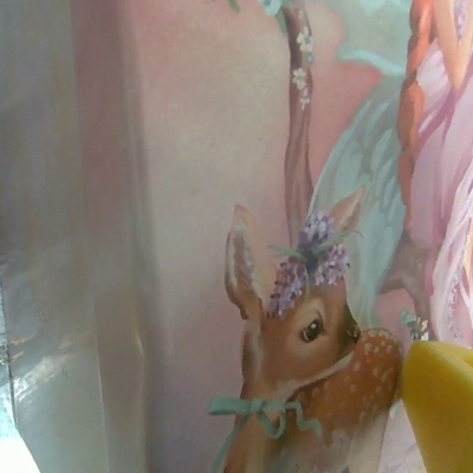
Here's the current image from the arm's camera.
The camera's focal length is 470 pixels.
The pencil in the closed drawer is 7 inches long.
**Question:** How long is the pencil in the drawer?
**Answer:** 7 inches

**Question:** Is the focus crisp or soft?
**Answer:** Soft

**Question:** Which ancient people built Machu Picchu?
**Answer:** Machu Picchu was built by the Inca.

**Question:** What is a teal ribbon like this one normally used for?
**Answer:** tying or decorating

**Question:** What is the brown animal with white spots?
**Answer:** Fawn

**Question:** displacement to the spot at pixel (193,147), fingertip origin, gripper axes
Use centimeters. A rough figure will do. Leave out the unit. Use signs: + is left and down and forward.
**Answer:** [0, -5, -1]

